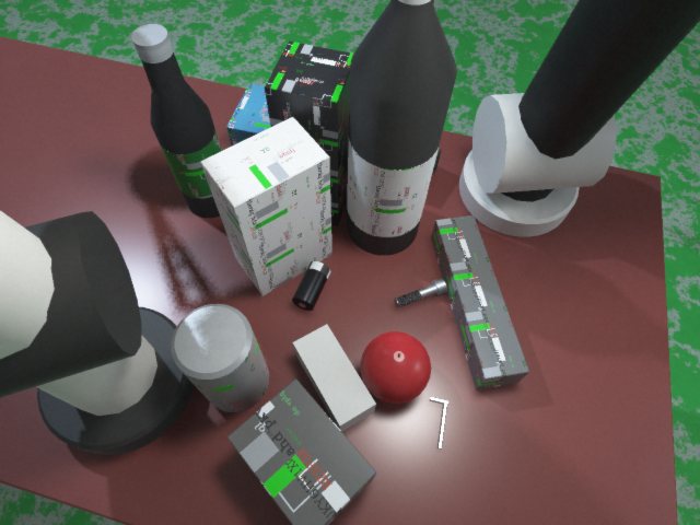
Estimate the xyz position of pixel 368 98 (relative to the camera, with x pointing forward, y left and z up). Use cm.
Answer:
(39.1, -1.4, 13.1)

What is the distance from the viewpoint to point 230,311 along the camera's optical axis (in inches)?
16.19

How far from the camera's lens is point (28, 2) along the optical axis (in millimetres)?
2113

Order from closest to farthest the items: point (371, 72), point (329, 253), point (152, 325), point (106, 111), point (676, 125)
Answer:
point (371, 72) → point (152, 325) → point (329, 253) → point (106, 111) → point (676, 125)

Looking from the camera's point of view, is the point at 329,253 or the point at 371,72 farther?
the point at 329,253

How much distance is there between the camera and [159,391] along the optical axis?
46.4cm

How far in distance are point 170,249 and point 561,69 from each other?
45.3 cm

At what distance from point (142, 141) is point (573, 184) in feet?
1.80

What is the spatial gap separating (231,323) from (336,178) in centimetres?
20.1

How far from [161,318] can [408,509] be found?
0.30 m

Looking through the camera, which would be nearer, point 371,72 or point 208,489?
point 371,72

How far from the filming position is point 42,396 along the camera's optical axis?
45.9 cm

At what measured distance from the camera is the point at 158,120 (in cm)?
47.7

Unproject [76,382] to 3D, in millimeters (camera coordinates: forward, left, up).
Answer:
(373, 209, -91)

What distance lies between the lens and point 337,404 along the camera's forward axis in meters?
0.46

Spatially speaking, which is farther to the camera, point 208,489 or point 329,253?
point 329,253

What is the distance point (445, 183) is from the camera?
0.64m

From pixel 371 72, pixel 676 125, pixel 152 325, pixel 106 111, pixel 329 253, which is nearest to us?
pixel 371 72

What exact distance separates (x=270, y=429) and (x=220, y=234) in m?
0.26

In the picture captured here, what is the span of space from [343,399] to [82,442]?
0.24 metres

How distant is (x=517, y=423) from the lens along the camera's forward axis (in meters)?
0.49

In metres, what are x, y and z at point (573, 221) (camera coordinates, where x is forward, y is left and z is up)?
(0.612, -0.280, 0.051)

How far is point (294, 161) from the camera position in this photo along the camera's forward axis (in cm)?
43.0
